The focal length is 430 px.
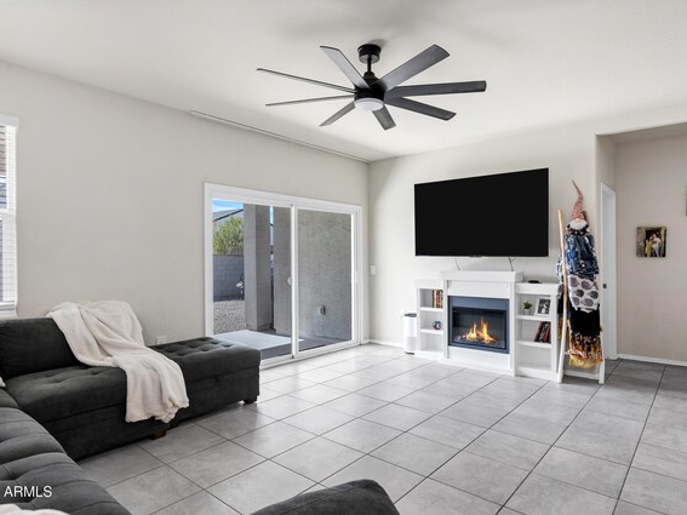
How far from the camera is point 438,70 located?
332 cm

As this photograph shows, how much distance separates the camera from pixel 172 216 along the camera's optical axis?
13.8 ft

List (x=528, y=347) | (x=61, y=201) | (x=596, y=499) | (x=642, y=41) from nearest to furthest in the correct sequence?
(x=596, y=499)
(x=642, y=41)
(x=61, y=201)
(x=528, y=347)

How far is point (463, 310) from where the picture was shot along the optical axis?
17.0 ft

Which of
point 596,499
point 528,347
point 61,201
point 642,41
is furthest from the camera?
point 528,347

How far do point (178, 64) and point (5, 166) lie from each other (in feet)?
5.00

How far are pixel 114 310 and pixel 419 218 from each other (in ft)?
12.0

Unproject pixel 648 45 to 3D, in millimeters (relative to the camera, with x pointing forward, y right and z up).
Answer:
(2875, 2097, 1455)

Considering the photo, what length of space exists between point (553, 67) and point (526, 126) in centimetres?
159

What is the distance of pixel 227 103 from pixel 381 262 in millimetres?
3271

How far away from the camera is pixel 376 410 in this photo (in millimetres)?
3666

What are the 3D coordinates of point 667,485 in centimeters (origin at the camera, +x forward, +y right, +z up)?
(241, 187, -131)

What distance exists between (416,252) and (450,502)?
369cm

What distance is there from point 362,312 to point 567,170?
3.32 metres

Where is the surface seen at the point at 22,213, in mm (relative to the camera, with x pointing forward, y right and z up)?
(3304, -2439, 331)

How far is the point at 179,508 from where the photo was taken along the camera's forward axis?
89.6 inches

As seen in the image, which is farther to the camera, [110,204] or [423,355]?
[423,355]

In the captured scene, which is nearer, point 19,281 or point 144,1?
point 144,1

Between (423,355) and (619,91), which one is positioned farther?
(423,355)

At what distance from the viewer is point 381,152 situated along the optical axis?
5891 mm

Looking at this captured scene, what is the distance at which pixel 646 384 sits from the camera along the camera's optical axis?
4241 mm

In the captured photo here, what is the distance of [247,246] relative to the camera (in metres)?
4.95

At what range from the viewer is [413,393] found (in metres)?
4.11
